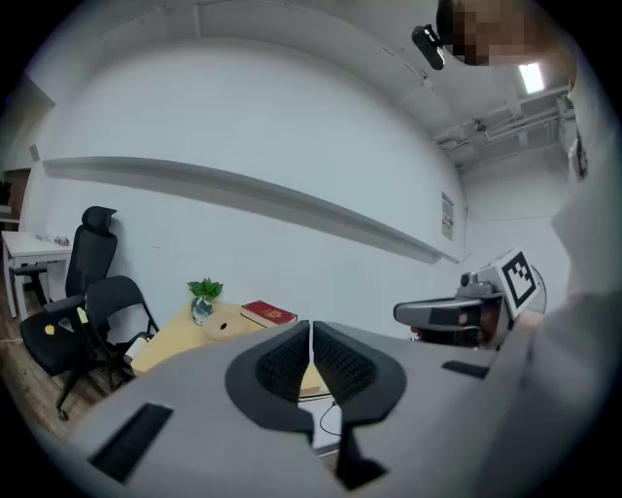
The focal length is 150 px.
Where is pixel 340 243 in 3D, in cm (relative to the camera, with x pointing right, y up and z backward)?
(21.8, 3.7, -110.2)

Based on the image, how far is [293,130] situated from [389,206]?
0.900m

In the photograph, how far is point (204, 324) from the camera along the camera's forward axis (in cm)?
43.8

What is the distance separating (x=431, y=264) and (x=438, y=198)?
830mm

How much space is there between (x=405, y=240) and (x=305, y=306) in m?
1.183

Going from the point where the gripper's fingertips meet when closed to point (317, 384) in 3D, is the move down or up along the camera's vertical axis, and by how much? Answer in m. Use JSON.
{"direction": "down", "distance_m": 0.393}

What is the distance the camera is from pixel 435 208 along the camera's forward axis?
1.383 m

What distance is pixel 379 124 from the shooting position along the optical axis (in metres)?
1.090

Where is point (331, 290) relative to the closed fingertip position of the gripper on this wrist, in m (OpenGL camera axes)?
(0.142, -0.263, -0.968)

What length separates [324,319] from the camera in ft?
3.471

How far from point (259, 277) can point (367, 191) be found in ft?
3.191

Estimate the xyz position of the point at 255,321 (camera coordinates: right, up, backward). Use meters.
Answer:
(-0.300, -0.385, -0.698)

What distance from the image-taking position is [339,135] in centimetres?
92.9

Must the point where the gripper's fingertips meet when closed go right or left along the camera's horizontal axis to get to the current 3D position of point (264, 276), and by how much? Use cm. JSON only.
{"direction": "left", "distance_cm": 31.2}

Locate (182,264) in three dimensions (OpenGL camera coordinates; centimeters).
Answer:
(-80.0, -9.6, -72.8)

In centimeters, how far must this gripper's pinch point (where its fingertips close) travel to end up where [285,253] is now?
86.7

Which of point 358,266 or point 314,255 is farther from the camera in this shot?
point 358,266

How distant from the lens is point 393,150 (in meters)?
1.136

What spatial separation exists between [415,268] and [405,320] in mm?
1698

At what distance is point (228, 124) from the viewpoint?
66.3cm

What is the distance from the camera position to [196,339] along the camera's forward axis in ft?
1.408

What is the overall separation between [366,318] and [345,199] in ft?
3.387

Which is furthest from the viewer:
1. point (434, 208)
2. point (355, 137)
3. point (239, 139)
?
point (434, 208)

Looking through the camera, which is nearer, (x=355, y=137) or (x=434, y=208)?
(x=355, y=137)

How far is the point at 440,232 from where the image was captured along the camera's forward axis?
1412mm

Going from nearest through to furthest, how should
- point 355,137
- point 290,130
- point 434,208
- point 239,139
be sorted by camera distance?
point 239,139
point 290,130
point 355,137
point 434,208

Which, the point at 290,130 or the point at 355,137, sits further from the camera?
the point at 355,137
